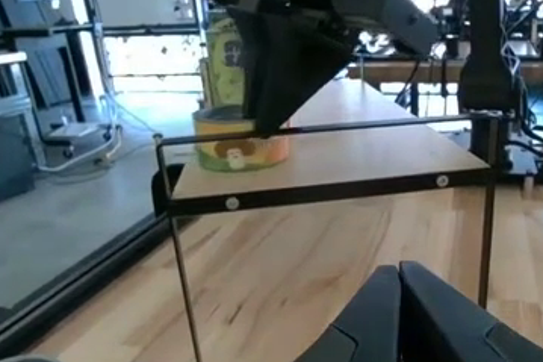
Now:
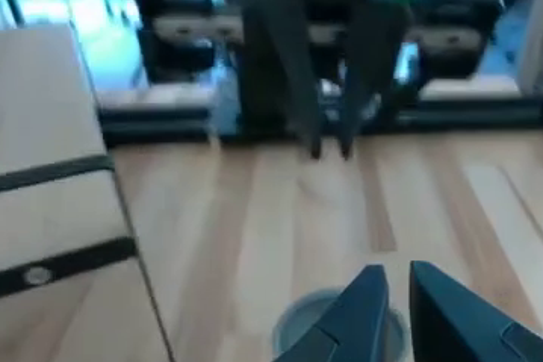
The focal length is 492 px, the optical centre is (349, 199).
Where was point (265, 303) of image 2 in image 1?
[515, 283]
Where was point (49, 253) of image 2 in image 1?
[448, 170]
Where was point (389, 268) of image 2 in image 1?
out of view
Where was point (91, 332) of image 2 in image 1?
hidden
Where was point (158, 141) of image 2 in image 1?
hidden
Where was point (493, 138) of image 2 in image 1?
out of view
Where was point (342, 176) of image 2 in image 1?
out of view
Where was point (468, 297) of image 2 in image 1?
on the gripper
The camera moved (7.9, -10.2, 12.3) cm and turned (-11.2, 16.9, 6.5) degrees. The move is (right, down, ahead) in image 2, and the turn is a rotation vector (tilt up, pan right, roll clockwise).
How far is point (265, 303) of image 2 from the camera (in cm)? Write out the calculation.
Match in image 1: (515, 283)
Lens distortion: small
Without the rotation = (515, 283) rotated by (11.2, -16.9, -6.5) degrees = (365, 174)
Parallax in y = 174 - 303 = -129 px
Pixels from centre = 174 - 199 = -25 px
Depth = (focal length × move down - pixels from centre × move ahead) / parallax = (492 × (-10.2) - (-25) × 12.3) / (-129) = (-5018.4 - (-307.5)) / (-129) = -4710.9 / (-129) = 36.5 cm
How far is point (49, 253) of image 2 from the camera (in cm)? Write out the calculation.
Match in image 1: (448, 170)
Lens distortion: small
Without the rotation = (448, 170) rotated by (11.2, -16.9, -6.5) degrees = (292, 69)
Parallax in x = 292 - 49 = 243 px
Pixels from centre = 292 - 349 = -57 px
Depth = (focal length × move right - pixels from centre × move ahead) / parallax = (492 × 7.9 - (-57) × 12.3) / 243 = (3886.8 - (-701.1)) / 243 = 4587.9 / 243 = 18.9 cm
